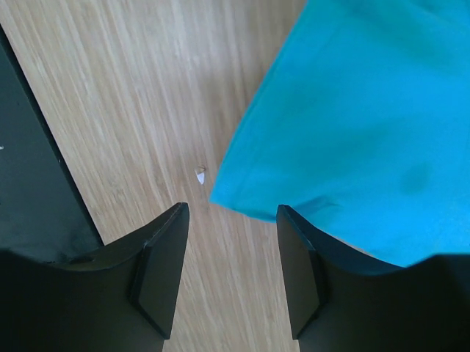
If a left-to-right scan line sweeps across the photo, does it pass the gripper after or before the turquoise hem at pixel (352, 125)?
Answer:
before
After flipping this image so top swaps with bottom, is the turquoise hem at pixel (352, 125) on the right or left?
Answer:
right
